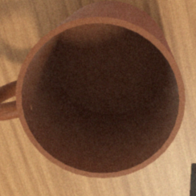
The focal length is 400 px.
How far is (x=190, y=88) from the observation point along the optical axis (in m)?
0.291

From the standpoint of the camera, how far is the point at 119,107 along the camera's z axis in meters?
0.296

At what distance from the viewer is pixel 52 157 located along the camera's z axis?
214mm

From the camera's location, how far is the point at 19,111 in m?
0.207
